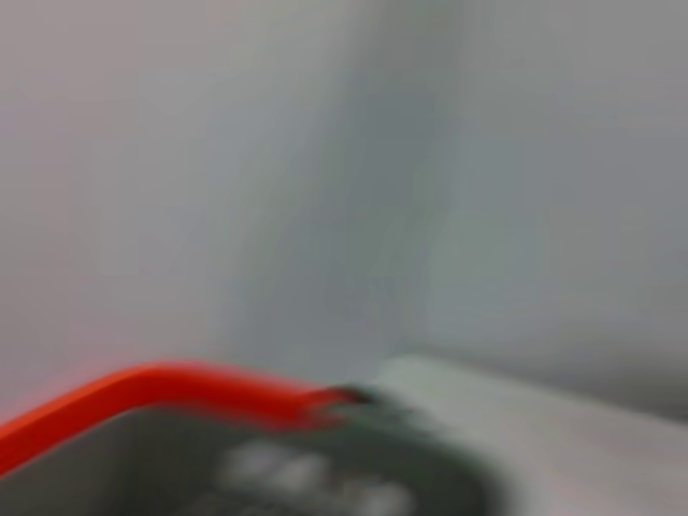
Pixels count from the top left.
(1) Tell me the distance between the spot at 47,330 and the spot at 542,443. I need it in meters.
Solution: Straight line: 0.525 m.
(2) Length of the straight line joining the spot at 248,206 and the spot at 19,341 in meters?
Solution: They're about 0.194 m apart.
(3) Range to the spot at 47,330 in meters?
Solution: It's 0.350 m away.
(4) Measure the spot at 211,296 to the spot at 474,315, straight line. I need it in meters.
Solution: About 0.481 m.
(5) Which has the larger depth value, the spot at 459,77 or the spot at 211,296?
Solution: The spot at 459,77 is further.
(6) Estimate depth: the spot at 542,443. I need it in meters.
Solution: Roughly 0.692 m from the viewpoint.
(7) Give me the depth of the spot at 248,206. I need it in meters.
Solution: 0.485 m or so.
